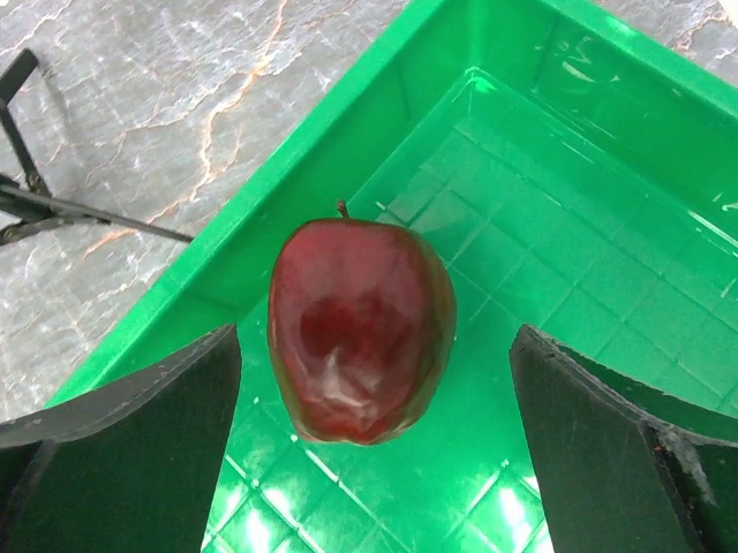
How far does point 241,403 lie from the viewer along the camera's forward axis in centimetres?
23.4

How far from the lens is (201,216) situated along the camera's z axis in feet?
0.86

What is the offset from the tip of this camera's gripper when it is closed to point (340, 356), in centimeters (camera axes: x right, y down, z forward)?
(-1.1, 0.8, 0.9)

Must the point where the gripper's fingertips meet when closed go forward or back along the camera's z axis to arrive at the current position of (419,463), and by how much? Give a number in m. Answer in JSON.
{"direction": "forward", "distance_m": 0.068}

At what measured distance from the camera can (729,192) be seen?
199 millimetres

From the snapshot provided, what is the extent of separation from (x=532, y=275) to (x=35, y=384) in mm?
254

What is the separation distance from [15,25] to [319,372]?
0.31 meters

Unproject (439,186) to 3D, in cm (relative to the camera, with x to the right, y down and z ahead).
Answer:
(3.5, -4.4, 24.4)

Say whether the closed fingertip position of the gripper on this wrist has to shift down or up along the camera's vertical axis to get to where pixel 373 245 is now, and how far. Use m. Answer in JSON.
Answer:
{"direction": "up", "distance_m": 0.028}

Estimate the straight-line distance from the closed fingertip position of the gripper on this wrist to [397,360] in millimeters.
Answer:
15

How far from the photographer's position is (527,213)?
0.771 ft

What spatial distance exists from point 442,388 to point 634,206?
123mm

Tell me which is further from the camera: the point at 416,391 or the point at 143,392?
the point at 416,391

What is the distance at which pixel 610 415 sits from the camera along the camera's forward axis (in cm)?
8.4

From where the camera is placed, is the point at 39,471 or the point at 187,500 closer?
the point at 39,471

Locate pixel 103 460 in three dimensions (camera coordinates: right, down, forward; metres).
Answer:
(-0.041, 0.028, 0.076)

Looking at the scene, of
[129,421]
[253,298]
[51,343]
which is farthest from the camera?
[51,343]

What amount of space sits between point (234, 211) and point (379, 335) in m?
0.08

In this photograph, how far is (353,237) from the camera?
0.17 metres

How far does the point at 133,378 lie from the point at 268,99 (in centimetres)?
20.8

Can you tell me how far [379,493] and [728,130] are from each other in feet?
0.65

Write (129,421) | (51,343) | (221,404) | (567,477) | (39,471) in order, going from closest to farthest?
(39,471), (129,421), (567,477), (221,404), (51,343)

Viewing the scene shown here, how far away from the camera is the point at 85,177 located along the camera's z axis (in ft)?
0.92

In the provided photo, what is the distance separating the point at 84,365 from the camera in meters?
0.19

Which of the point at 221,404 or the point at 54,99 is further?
the point at 54,99

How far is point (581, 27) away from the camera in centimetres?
18.9

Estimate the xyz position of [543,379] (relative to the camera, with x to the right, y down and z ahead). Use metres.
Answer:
(0.042, 0.025, 0.119)
